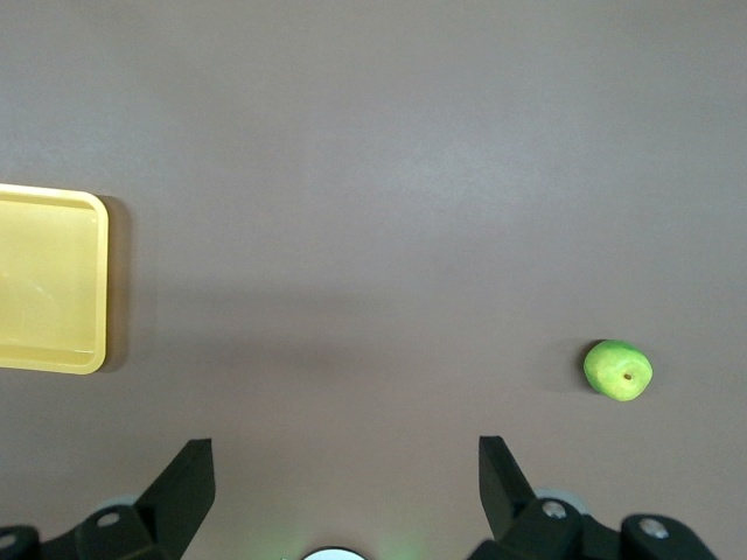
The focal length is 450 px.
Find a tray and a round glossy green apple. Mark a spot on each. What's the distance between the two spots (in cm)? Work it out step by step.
Tray: at (53, 228), depth ≈ 64.9 cm
Round glossy green apple: at (619, 370), depth ≈ 60.1 cm
Offset in the image plane ≈ 81.9 cm
Depth offset = 64.9 − 60.1 = 4.8 cm
Distance = √(offset in the image plane² + depth offset²) = √(81.9² + 4.8²) = 82.0 cm
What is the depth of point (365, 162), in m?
0.64
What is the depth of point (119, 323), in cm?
67.1
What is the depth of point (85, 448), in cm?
69.9
